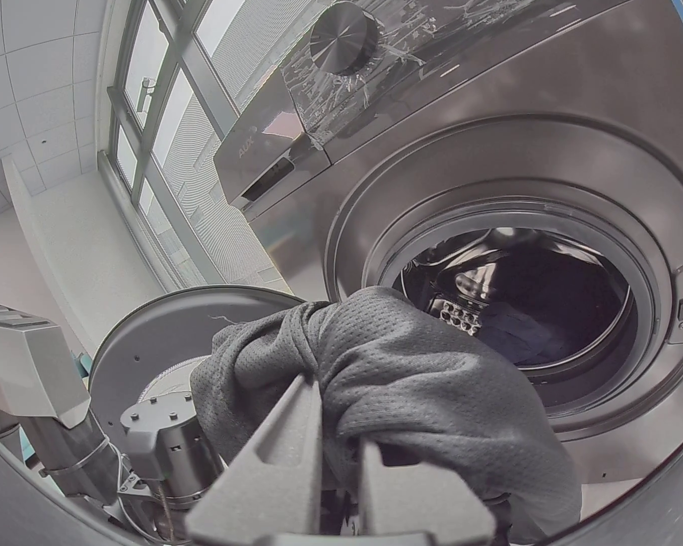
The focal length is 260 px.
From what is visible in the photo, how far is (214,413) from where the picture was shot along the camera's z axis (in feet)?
0.302

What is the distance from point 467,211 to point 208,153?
1851 mm

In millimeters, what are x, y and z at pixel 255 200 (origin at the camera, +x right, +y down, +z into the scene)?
(-120, -99, 344)

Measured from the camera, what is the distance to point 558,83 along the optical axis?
107mm

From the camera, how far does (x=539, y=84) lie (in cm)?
11.5

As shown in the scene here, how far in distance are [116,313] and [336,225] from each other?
3.845 meters

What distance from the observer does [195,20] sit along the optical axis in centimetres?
95.5

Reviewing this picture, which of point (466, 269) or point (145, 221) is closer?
point (466, 269)

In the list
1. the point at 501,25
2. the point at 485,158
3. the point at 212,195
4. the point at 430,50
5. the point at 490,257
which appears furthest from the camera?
the point at 212,195

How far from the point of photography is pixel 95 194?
2676 millimetres

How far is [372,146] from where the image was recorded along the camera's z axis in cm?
20.8

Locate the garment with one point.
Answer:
(415, 385)

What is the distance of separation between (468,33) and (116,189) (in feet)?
14.299

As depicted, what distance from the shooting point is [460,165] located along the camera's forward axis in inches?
7.26

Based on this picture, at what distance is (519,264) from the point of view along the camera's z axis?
47.3cm

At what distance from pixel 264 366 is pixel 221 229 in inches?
86.21

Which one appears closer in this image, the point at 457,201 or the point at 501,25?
the point at 501,25

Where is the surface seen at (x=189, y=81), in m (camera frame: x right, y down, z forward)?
(-0.873, -1.057, 1.092)
